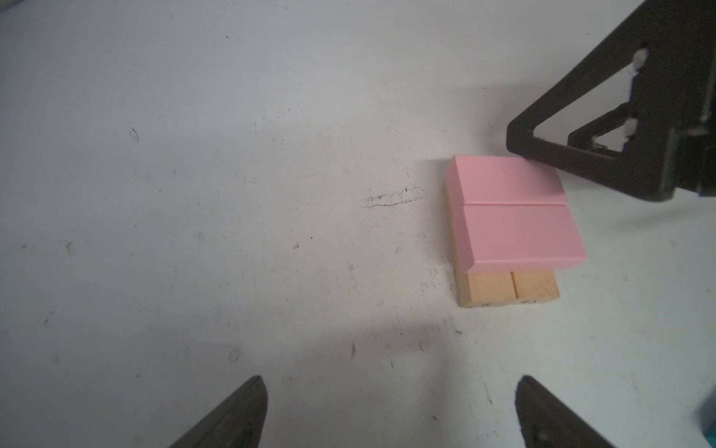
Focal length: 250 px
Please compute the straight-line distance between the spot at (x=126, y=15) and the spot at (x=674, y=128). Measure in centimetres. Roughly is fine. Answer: 33 centimetres
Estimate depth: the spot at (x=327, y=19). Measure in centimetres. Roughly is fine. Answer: 24 centimetres
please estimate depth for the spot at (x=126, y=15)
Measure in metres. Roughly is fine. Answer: 0.22 metres
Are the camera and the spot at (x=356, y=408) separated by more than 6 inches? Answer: no
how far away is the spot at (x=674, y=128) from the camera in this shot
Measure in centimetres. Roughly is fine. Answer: 8 centimetres
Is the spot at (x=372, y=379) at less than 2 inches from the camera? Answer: no
